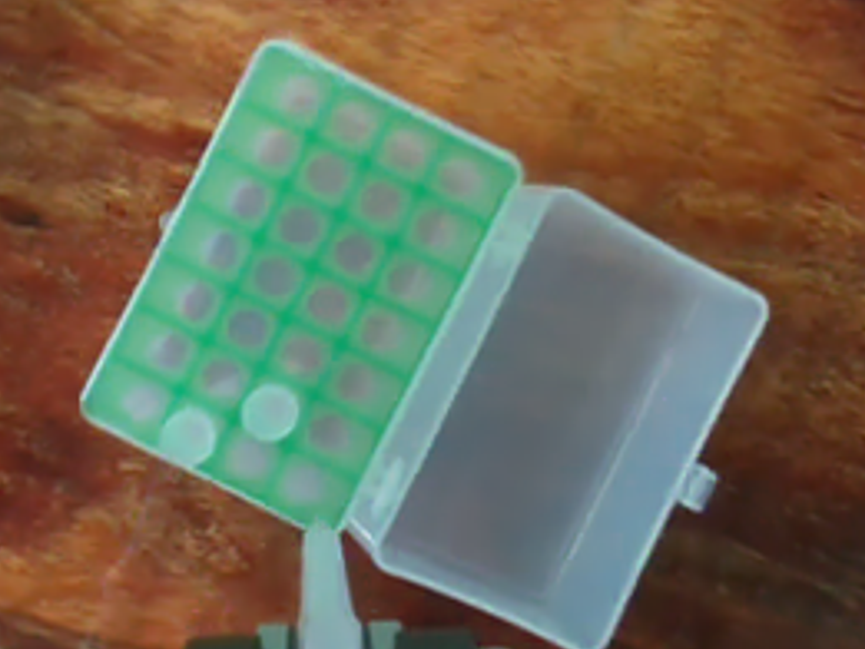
What would the shorter green-topped box at pixel (422, 352) measure tip to tip?
A. 15.6 inches
B. 1.7 inches
C. 3.5 inches
D. 7.4 inches
=> D. 7.4 inches
For a two-finger grasp, how wide is the shorter green-topped box at pixel (422, 352)?
A. 2.7 inches
B. 4.5 inches
=> B. 4.5 inches
